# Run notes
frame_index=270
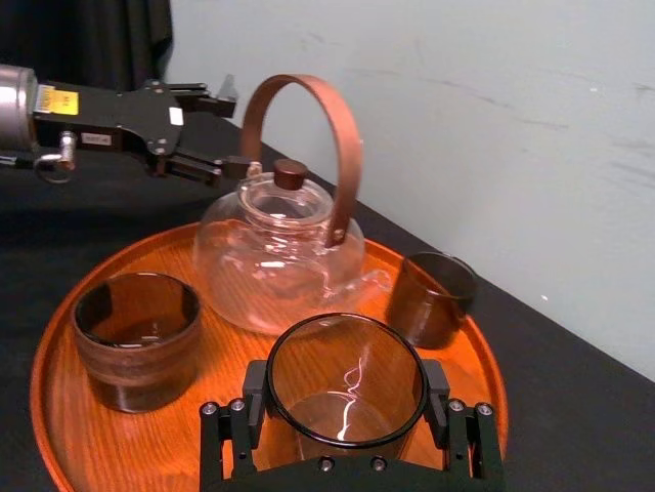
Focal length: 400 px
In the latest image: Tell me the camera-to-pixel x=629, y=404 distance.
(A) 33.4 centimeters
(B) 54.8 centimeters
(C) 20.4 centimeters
(A) 33.4 centimeters

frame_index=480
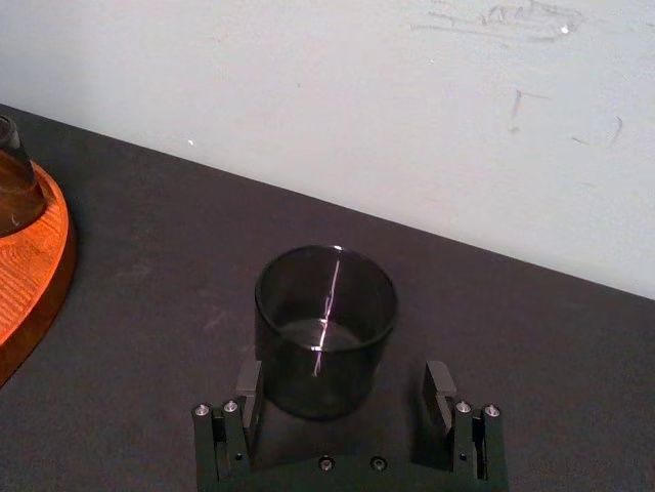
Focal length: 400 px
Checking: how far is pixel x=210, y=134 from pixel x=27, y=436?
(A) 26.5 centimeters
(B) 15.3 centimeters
(A) 26.5 centimeters

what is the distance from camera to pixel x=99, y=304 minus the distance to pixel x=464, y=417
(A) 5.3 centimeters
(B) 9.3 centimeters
(B) 9.3 centimeters

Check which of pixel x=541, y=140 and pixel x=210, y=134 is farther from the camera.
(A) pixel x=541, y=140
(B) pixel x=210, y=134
(B) pixel x=210, y=134

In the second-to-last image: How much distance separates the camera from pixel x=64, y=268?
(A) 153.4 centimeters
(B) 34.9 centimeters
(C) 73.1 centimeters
(B) 34.9 centimeters

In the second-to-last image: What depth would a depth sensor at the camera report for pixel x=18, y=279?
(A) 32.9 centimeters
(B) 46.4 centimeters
(A) 32.9 centimeters

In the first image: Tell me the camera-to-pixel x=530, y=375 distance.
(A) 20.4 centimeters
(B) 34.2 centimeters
(B) 34.2 centimeters

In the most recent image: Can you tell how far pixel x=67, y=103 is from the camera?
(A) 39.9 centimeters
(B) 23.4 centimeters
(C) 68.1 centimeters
(A) 39.9 centimeters

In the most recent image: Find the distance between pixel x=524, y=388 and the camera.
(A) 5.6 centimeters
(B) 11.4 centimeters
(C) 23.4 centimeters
(C) 23.4 centimeters

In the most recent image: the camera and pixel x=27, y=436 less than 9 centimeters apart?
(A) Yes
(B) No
(B) No

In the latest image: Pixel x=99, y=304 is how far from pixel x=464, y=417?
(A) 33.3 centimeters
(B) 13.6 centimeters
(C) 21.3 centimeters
(C) 21.3 centimeters

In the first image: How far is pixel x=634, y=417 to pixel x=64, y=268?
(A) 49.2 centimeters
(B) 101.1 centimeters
(A) 49.2 centimeters

